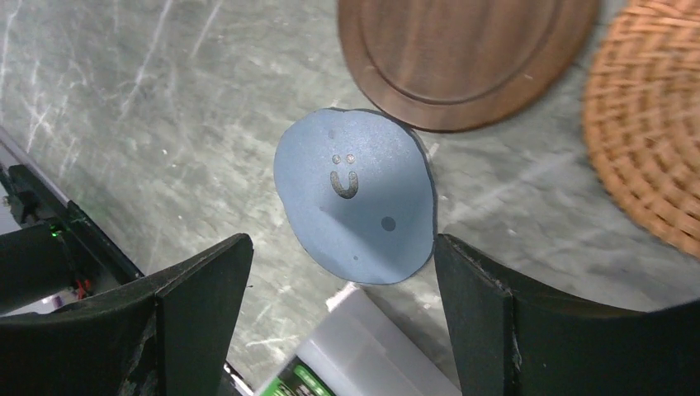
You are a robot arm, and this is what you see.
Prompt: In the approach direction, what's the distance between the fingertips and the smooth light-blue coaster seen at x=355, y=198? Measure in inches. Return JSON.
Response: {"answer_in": 0.9}

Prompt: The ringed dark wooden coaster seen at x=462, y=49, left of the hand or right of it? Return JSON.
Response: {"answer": "right"}

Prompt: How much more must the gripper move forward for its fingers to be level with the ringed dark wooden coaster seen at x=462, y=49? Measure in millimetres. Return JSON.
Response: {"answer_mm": 37}

